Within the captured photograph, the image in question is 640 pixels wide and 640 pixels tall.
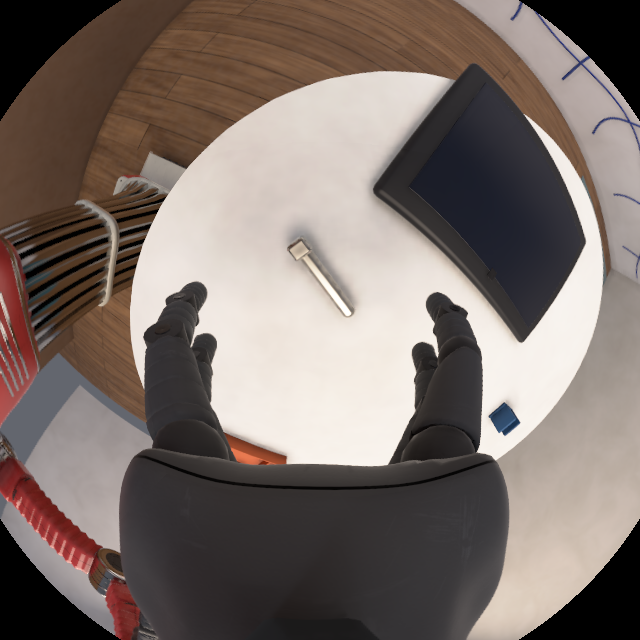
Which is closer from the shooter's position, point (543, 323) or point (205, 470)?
point (205, 470)

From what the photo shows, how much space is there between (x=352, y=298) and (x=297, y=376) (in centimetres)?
10.5

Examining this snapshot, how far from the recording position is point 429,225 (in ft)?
0.498

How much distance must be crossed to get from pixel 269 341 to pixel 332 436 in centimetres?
18.3

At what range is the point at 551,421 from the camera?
1032 mm

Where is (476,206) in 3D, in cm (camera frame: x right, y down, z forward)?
(12.9, -9.3, 13.9)

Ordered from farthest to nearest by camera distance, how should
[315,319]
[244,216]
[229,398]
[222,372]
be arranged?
[229,398] > [222,372] > [315,319] > [244,216]

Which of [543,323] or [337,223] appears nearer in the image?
[337,223]

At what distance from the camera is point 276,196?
154mm

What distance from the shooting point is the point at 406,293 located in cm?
19.4

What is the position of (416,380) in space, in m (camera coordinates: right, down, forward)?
(0.056, 0.035, 0.120)

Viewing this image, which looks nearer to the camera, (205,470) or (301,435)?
(205,470)

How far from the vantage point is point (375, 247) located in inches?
6.86

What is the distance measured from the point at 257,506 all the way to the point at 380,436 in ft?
1.096

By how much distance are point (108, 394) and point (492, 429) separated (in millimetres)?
2681

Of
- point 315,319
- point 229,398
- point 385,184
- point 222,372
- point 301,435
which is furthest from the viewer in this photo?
point 301,435

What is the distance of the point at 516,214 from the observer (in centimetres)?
13.7

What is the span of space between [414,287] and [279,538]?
0.664 ft

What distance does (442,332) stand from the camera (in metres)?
0.091

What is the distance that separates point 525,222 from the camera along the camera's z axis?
0.139 meters

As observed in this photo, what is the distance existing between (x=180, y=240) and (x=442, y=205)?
220 millimetres

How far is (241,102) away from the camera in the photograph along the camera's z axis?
565 mm

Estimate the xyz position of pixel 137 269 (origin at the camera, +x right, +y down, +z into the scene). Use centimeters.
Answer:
(-18.8, -5.2, 17.7)
